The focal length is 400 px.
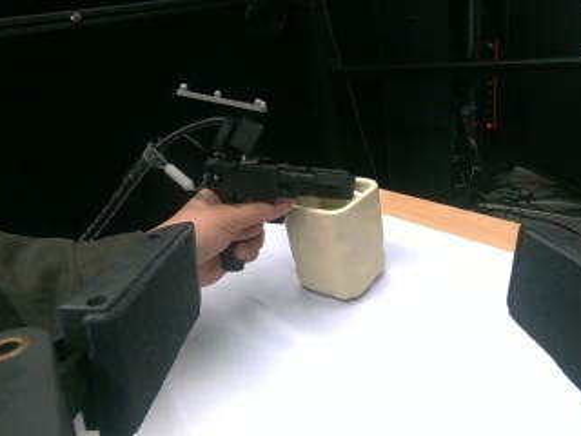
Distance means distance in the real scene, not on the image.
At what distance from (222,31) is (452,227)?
3.142 ft

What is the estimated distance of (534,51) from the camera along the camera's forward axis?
1.71 metres

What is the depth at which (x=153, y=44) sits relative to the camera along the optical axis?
3.442ft

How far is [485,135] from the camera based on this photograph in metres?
1.97

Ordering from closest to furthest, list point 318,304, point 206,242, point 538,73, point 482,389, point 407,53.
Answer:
1. point 482,389
2. point 206,242
3. point 318,304
4. point 538,73
5. point 407,53

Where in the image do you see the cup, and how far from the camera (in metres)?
(338, 244), 0.372 metres

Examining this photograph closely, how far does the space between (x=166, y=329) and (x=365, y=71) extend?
136.2cm

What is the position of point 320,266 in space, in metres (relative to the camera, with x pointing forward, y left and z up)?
(0.395, -0.031, -0.048)

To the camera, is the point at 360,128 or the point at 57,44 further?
the point at 360,128

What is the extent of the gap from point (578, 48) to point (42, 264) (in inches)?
75.82

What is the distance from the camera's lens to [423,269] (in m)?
0.43

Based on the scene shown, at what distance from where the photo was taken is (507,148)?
2.02m

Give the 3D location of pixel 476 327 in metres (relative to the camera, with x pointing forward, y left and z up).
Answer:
(0.343, -0.166, -0.098)

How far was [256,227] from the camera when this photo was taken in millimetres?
379

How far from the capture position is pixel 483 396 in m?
0.28

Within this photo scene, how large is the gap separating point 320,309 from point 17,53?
2.890ft

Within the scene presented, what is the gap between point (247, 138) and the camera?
0.35 metres

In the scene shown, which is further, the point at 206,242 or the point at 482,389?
the point at 206,242
